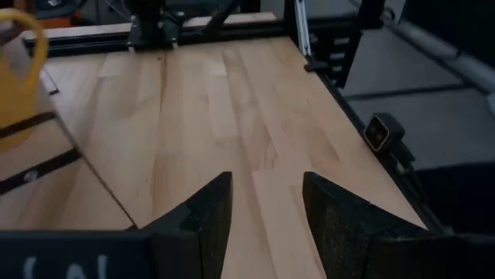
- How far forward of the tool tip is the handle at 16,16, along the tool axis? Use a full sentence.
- The along-axis distance from the fingertips to the handle at 16,16 works out to 112 mm.
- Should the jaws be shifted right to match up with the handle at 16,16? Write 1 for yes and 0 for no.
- 0
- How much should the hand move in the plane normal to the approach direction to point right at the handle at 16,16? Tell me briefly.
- Go 186 mm to the left and 80 mm up.
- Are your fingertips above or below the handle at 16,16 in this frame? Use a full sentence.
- The fingertips appear below the handle at 16,16 in the frame.
